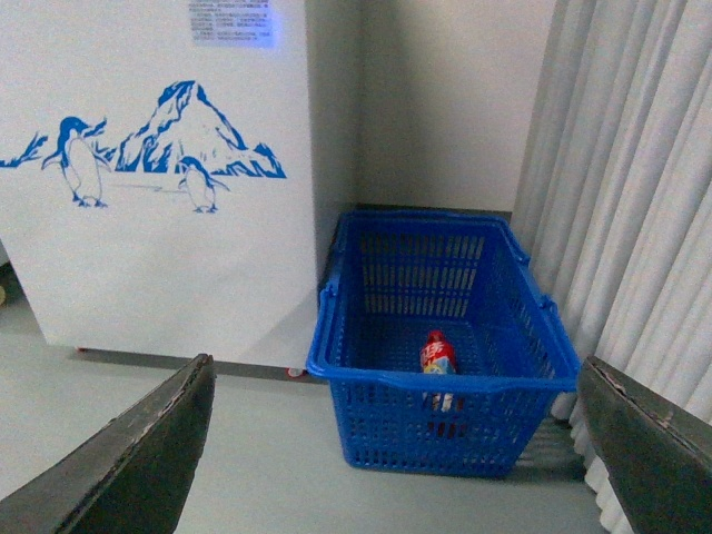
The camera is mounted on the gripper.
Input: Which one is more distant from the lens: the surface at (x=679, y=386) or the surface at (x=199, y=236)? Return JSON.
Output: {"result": "surface at (x=199, y=236)"}
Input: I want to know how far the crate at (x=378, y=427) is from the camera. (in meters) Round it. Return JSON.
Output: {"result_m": 0.64}
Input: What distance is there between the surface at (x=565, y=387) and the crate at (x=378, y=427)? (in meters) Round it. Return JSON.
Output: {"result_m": 0.26}
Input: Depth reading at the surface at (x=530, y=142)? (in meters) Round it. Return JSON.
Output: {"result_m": 0.91}
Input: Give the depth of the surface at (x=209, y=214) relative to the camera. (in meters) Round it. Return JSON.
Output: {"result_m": 0.64}
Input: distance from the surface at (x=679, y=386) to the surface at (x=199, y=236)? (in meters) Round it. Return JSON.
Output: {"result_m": 0.64}
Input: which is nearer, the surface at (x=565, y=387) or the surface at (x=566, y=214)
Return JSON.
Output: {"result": "surface at (x=565, y=387)"}
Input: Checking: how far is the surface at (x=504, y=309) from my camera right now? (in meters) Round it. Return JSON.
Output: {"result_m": 0.80}
